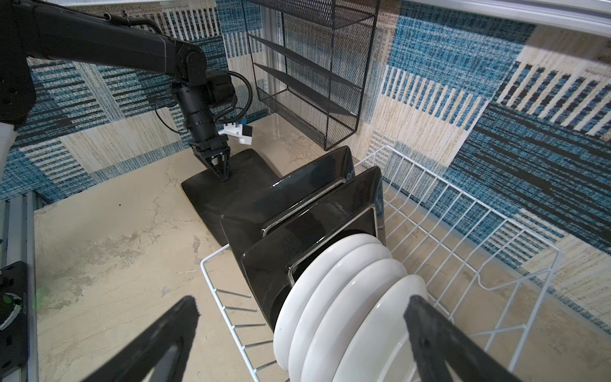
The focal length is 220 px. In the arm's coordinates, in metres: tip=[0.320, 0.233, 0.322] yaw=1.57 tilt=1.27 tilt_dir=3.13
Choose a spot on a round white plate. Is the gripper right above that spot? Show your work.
Round white plate: at (355, 301)
Spot straight below the gripper: (293, 375)
Offset right in the image ≈ 0.061 m
Offset up in the image ≈ 0.050 m
Image right, in the arm's axes = (cos(yaw), sin(yaw)) = (cos(1.57), sin(1.57)) = (0.001, 1.000)
Image up, in the arm's axes = (-sin(yaw), cos(yaw)) = (-1.000, 0.001)
Move = offset right · image right + offset up · image up = 0.061 · (0.001, 1.000) + 0.050 · (-1.000, 0.001) = (-0.050, 0.061) m
Goal = tip + move = (0.320, 0.233) + (-0.050, 0.061) = (0.270, 0.294) m
Length of the move = √((-0.050)² + 0.061²) = 0.079 m
Lined up (within 0.02 m)? 0.079 ≥ 0.02, so no
